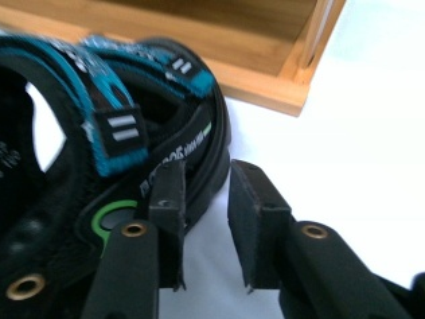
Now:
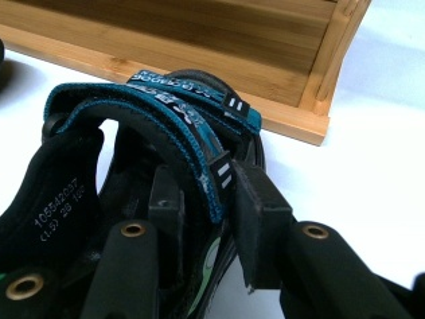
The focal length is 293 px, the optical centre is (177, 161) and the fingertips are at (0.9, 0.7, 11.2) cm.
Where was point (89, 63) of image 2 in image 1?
[65, 38]
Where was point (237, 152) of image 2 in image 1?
[176, 116]
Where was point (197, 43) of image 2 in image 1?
[179, 14]
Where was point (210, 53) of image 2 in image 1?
[192, 23]
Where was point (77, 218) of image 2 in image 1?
[11, 185]
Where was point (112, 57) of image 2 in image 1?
[89, 30]
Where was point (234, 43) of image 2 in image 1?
[219, 12]
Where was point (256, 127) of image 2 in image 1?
[203, 90]
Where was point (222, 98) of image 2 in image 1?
[167, 60]
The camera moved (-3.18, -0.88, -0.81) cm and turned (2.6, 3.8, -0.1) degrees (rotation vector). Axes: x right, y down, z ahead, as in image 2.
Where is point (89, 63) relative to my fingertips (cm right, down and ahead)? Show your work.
In image 1: (65, 38)
Lens distortion: small
Without the rotation = (65, 38) rotated by (-2.6, -3.8, 0.1) degrees = (45, 50)
Disparity in x = 45 - 89 = -44 px
Pixels from centre = 45 - 177 = -132 px
Depth = (focal length * move right - pixels from centre * move ahead) / disparity = (293 * (-3.18) - (-132) * (-0.81)) / (-44) = (-931.74 - 106.92) / (-44) = -1038.66 / (-44) = 23.6 cm
Right of the camera = (x - centre x) * depth / focal length = (89 - 177) * 23.6 / 293 = -7.1 cm
Down from the camera = (y - centre y) * depth / focal length = (63 - 161) * 23.6 / 293 = -7.9 cm
From the fingertips = (right, down, depth) - fingertips = (-7.1, -7.9, 23.6) - (0.9, 0.7, 11.2) = (-8.0, -8.6, 12.4) cm
Between the fingers? no
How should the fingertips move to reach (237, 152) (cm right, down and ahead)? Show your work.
In image 1: (176, 116)
Lens distortion: small
Without the rotation = (176, 116) rotated by (-2.6, -3.8, 0.1) degrees = (157, 129)
Disparity in x = 157 - 237 = -80 px
Pixels from centre = 157 - 177 = -20 px
Depth = (focal length * move right - pixels from centre * move ahead) / disparity = (293 * (-3.18) - (-20) * (-0.81)) / (-80) = (-931.74 - 16.2) / (-80) = -947.94 / (-80) = 11.8 cm
Right of the camera = (x - centre x) * depth / focal length = (237 - 177) * 11.8 / 293 = 2.4 cm
Down from the camera = (y - centre y) * depth / focal length = (152 - 161) * 11.8 / 293 = -0.4 cm
From the fingertips = (right, down, depth) - fingertips = (2.4, -0.4, 11.8) - (0.9, 0.7, 11.2) = (1.5, -1.1, 0.6) cm
Between the fingers? maybe
